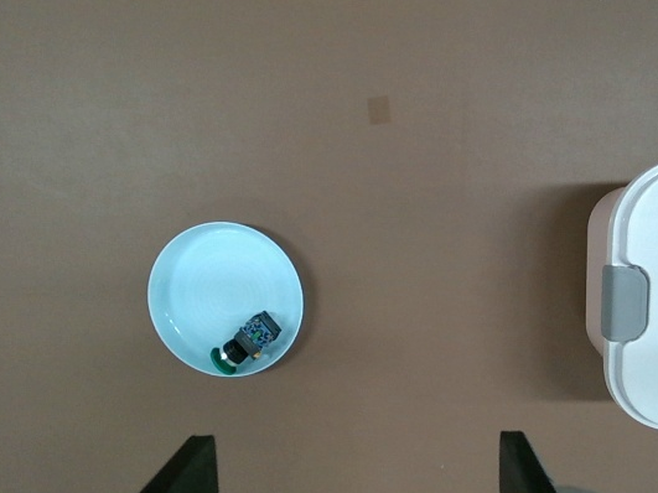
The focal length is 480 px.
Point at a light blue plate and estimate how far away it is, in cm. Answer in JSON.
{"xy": [200, 281], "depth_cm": 57.2}
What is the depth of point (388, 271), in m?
0.56
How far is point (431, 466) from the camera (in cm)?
59.2
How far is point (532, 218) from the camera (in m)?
0.55
